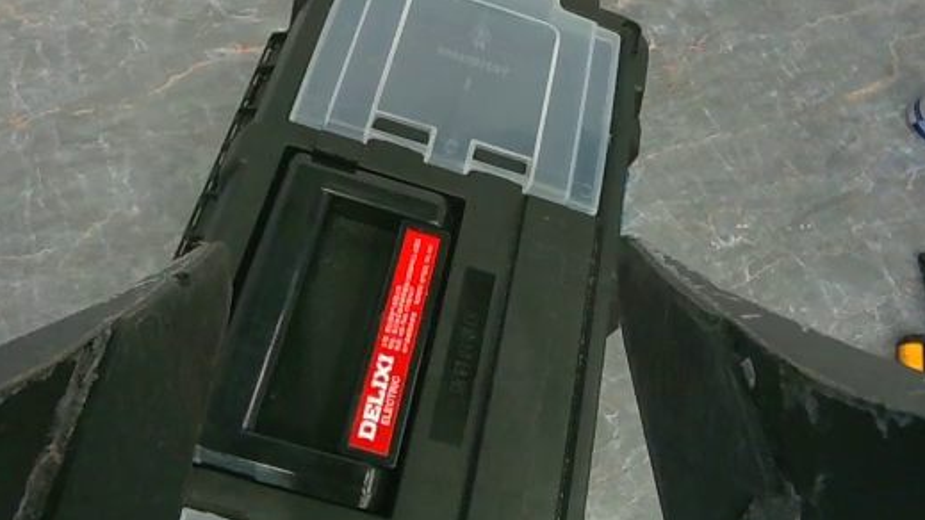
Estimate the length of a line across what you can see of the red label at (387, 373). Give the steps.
True size ≈ 8.6 cm
Opposite edges: (368, 451), (423, 232)
Apparent size = √((423 - 368)² + (451 - 232)²) = 226 px
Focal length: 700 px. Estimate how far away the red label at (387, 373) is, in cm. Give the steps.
Distance = focal length × true size / apparent size = 700 × 8.6 / 226 = 26.6 cm
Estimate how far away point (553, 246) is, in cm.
29.6
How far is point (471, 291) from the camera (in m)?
0.280
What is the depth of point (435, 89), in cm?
31.8
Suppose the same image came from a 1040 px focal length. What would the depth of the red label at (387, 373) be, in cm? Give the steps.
Distance = focal length × true size / apparent size = 1040 × 8.6 / 226 = 39.6 cm
